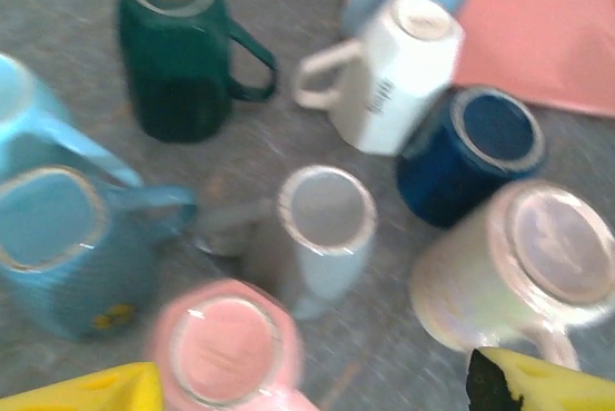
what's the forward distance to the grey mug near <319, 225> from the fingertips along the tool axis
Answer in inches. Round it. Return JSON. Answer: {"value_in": 5}
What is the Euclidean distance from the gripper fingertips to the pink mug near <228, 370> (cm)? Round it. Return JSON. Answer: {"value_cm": 10}
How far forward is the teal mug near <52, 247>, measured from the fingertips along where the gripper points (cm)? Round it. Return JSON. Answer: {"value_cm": 10}
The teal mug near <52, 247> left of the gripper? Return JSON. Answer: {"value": true}
